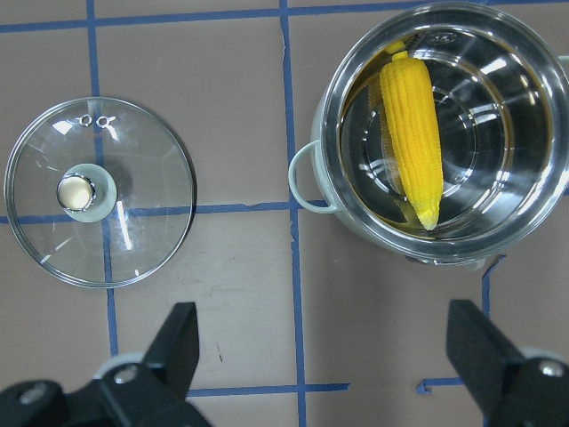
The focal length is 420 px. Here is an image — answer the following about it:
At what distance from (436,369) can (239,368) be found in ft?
0.833

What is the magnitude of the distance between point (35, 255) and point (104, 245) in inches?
3.49

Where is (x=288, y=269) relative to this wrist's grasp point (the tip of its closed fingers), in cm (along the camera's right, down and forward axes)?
(-1.6, 3.4, 37.0)

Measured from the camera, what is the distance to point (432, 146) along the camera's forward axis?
0.433 metres

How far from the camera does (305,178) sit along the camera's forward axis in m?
0.521

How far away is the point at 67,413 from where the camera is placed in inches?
3.69

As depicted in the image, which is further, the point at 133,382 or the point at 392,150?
the point at 392,150

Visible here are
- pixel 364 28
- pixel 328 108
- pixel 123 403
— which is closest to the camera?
pixel 123 403

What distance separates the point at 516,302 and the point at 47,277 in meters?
0.600

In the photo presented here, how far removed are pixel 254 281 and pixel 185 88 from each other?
257mm

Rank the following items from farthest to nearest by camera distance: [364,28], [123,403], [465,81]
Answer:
[364,28] → [465,81] → [123,403]

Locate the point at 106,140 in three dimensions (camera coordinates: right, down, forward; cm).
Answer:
(-23.3, -9.0, 52.1)

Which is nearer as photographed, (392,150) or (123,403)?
(123,403)

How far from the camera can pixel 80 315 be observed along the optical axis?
1.756 ft

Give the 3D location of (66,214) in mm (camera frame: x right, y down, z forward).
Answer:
(-286, 4, 527)

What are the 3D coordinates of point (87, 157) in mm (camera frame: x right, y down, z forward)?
(-257, -68, 522)

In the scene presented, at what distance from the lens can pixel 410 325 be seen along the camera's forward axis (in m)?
0.532

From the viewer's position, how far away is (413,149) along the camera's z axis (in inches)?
17.08

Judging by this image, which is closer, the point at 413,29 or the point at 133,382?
the point at 133,382

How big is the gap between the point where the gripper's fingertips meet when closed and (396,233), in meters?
0.252

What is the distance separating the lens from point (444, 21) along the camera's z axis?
38.9 cm

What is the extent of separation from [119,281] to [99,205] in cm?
11.0

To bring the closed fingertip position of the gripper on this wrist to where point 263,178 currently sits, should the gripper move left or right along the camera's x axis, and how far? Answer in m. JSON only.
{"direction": "left", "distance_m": 0.047}

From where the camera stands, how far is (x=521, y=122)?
431 mm

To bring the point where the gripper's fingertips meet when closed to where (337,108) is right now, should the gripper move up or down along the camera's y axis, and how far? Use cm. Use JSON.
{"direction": "up", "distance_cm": 13.6}

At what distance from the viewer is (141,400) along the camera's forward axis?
88 mm

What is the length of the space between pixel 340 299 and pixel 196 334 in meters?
0.405
